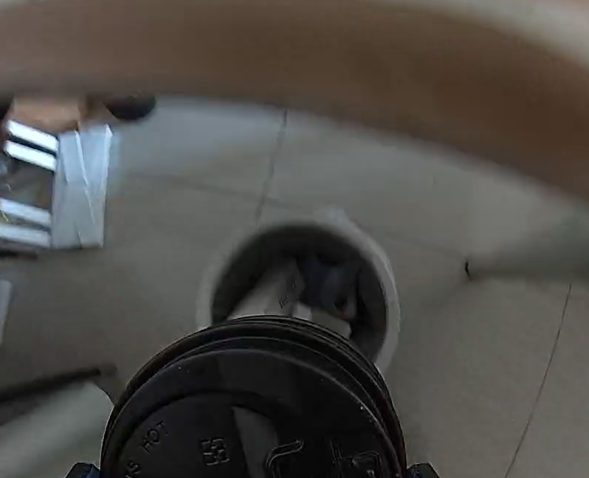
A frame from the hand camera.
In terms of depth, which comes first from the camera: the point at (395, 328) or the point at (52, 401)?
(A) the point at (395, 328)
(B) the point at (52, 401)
A
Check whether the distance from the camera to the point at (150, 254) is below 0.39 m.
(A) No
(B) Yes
A
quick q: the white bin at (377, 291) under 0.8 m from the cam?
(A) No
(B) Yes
B
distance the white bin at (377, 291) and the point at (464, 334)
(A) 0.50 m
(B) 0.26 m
B
